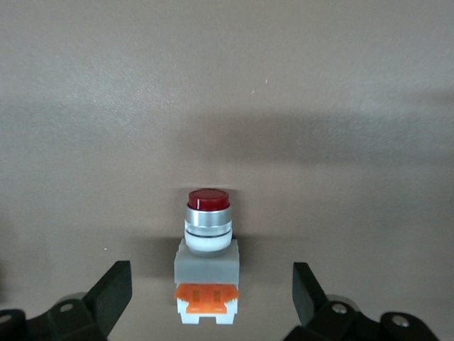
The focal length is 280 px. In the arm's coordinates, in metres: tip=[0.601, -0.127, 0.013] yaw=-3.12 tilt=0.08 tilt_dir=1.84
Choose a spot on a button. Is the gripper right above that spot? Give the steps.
Button: pixel (208, 253)
Going straight down, the gripper lands at: (211, 277)
Gap right in the picture: about -0.002 m
Gap up in the picture: about 0.018 m
Picture right, in the arm's axes = (cos(yaw), sin(yaw)) = (cos(-3.12), sin(-3.12)) = (-1.000, -0.022)
Picture up, in the arm's axes = (-sin(yaw), cos(yaw)) = (0.022, -1.000)
Move = gap right * picture right + gap up * picture up = -0.002 * (-1.000, -0.022) + 0.018 * (0.022, -1.000) = (0.002, -0.018) m
New position = tip + move = (0.601, -0.127) + (0.002, -0.018) = (0.603, -0.145) m
Distance to move = sqrt(0.002^2 + (-0.018)^2) = 0.018 m
Lined up (within 0.02 m)? 0.018 < 0.02, so yes
